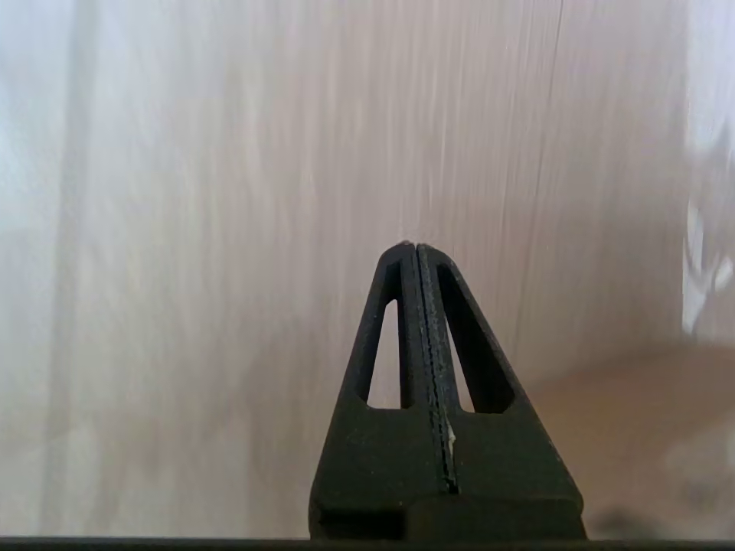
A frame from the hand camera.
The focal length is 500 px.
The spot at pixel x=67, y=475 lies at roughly 15 centimetres from the camera.
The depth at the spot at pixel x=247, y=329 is 18 centimetres.
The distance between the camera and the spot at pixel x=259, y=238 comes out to 18 centimetres.
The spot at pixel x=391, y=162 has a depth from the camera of 20 centimetres.
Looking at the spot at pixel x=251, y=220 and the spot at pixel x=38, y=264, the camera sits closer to the spot at pixel x=38, y=264.
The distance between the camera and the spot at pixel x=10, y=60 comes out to 13 centimetres.
